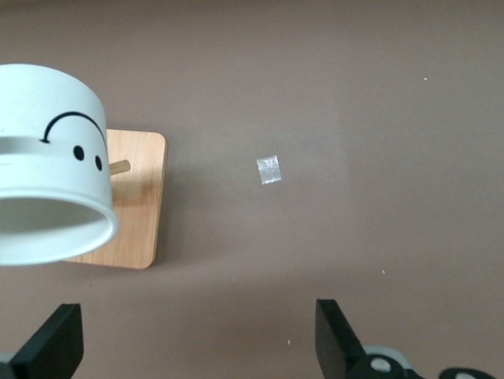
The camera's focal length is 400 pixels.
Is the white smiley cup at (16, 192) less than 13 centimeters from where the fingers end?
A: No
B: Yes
B
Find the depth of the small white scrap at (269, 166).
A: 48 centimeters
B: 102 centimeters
A
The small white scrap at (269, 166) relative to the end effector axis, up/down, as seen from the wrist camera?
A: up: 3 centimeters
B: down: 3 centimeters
A
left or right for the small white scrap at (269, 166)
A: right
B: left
A
